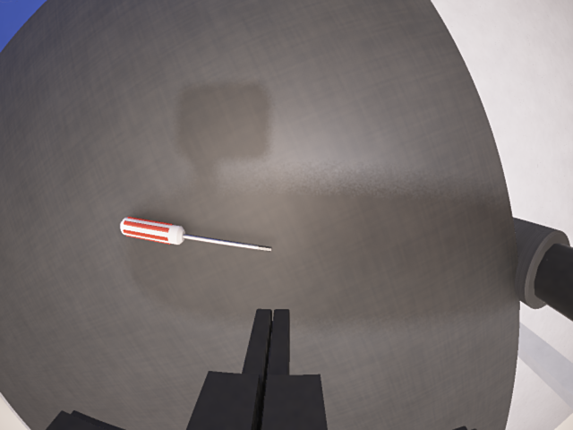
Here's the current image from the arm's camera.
measured depth of the screwdriver seen at column 172, row 234 = 0.190 meters.
depth of the point at column 211, row 33 = 0.177 meters.
camera depth of the point at column 211, row 160 = 0.195 meters.
measured depth of the point at column 185, row 379 = 0.231 meters.
the point at column 78, row 246 depth value = 0.208 meters.
the point at column 228, row 218 distance to camera = 0.202 meters.
depth of the point at column 295, row 365 = 0.224 meters.
